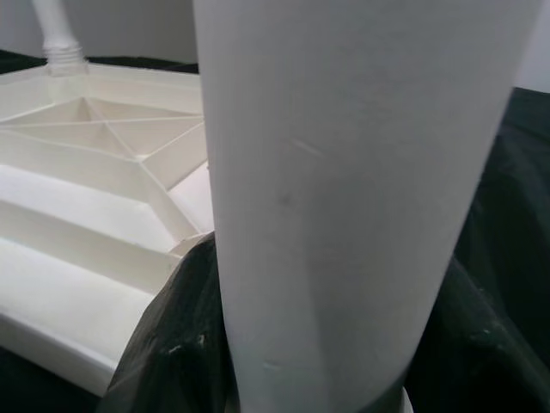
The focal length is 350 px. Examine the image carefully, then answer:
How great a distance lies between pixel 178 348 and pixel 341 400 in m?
0.028

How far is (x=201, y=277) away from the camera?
64 millimetres

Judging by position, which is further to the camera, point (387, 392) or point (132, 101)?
point (132, 101)

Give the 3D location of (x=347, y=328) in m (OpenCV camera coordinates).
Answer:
(0.011, 0.019, 0.052)

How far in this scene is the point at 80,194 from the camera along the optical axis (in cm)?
22.5

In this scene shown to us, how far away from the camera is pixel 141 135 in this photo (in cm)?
28.5

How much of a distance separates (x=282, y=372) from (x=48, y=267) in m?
0.165

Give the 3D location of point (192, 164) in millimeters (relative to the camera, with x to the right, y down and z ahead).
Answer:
(-64, -29, 266)

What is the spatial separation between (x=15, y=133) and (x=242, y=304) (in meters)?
0.260

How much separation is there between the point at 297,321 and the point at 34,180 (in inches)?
9.77

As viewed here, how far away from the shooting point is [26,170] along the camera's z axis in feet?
0.790

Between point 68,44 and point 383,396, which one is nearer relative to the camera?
point 383,396

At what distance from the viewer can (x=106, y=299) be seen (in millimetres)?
157

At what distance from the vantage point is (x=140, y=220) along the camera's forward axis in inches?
8.15

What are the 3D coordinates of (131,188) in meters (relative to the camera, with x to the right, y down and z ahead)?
(-0.094, -0.009, 0.228)

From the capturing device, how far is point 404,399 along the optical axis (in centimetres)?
6.4

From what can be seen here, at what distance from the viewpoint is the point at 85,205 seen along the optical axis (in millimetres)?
215

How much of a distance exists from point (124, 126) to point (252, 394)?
0.274 metres

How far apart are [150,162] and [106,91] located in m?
0.182

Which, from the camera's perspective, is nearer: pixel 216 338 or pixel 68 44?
pixel 216 338

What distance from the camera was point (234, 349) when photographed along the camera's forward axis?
61 millimetres
